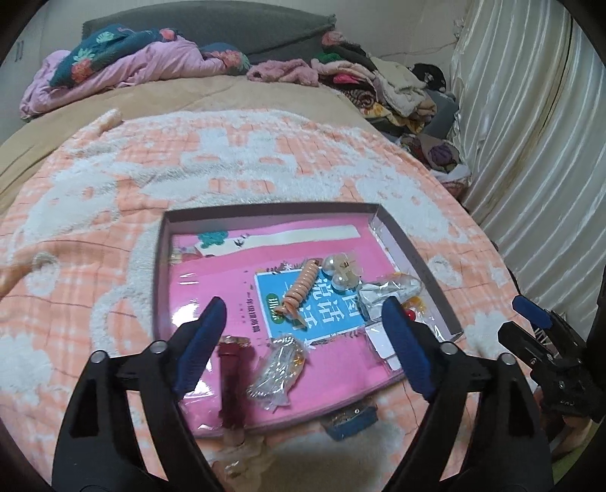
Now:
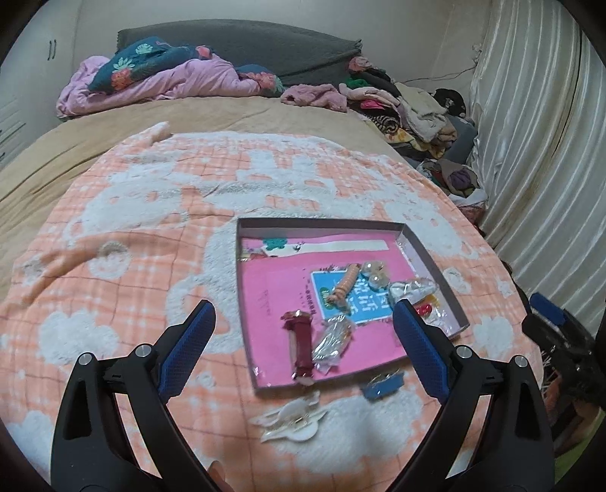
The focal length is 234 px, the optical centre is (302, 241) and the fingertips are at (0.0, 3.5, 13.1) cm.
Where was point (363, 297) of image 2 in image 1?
[324, 303]
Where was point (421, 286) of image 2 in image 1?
[401, 287]
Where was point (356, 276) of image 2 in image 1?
[315, 277]
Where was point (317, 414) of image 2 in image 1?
[263, 463]
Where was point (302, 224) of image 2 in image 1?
[249, 212]
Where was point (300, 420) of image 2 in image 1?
[238, 477]
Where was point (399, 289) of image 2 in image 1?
[371, 292]
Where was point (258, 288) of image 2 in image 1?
[187, 299]
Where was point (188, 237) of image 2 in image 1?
[114, 239]
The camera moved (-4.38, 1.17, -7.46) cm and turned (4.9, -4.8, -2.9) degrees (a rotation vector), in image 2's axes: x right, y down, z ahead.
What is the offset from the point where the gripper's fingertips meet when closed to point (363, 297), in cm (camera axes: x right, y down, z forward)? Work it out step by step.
Match in image 1: (324, 303)
Lens distortion: small
Without the rotation = (324, 303) rotated by (-4.9, 4.8, 2.9) degrees = (341, 327)
Parallax in y = 327 − 297 = 30 px
Pixels from centre = 327 − 241 = 86 px
Depth = (focal length × move down − pixels from centre × move ahead) / parallax = (234 × 1.17 − 86 × (-7.46)) / 30 = (273.78 − (-641.56)) / 30 = 915.34 / 30 = 30.5 cm
Right of the camera ≈ 8.3 cm
Down from the camera ≈ 7.6 cm
From the fingertips = (right, down, depth) − fingertips = (8.3, 7.6, 30.5) − (0.0, 3.5, 13.1) = (8.3, 4.1, 17.4) cm
Would the fingertips close on that exact spot? no
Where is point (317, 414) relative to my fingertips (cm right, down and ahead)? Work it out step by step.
Match in image 1: (263, 463)
Lens distortion: too large to triangulate
Depth by eye ≈ 16.7 cm
Right of the camera ≈ 1.3 cm
Down from the camera ≈ 15.5 cm
From the fingertips = (right, down, depth) − fingertips = (1.3, 15.5, 16.7) − (0.0, 3.5, 13.1) = (1.3, 12.0, 3.6) cm
Would the fingertips close on that exact spot? no
